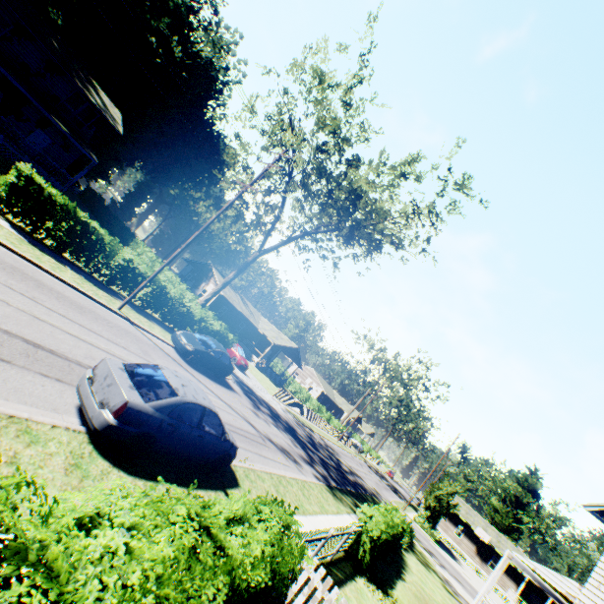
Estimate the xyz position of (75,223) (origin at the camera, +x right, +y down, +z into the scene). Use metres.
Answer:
(-10.82, -3.73, 14.91)

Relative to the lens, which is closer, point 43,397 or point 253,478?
point 43,397

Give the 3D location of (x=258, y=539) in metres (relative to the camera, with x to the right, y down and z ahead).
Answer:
(-0.58, 3.15, 4.19)

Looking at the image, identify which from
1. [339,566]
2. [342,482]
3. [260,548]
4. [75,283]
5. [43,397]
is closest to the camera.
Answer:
[260,548]

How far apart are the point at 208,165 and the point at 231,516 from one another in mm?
54702

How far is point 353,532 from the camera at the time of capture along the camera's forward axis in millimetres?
11348

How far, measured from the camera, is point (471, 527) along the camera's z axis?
46634 mm

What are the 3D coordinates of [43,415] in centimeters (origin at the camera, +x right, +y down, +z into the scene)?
(-478, 210, 580)

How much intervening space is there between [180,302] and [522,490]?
2648 inches

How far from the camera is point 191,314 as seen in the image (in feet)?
72.0

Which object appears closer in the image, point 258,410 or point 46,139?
point 258,410

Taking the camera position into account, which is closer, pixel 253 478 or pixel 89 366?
pixel 89 366

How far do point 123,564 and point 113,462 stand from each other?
13.6 feet

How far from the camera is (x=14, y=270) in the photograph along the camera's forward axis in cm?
997

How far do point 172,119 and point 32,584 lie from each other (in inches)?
2385

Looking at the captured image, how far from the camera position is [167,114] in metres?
53.5

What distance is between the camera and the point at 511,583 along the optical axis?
4240 cm

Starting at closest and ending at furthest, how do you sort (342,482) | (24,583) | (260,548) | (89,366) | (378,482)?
(24,583) < (260,548) < (89,366) < (342,482) < (378,482)

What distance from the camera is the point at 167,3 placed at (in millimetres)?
44595

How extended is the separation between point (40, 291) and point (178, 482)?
25.6 feet

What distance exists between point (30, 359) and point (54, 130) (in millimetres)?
29999

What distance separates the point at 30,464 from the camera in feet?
15.1

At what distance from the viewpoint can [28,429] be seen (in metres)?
5.10
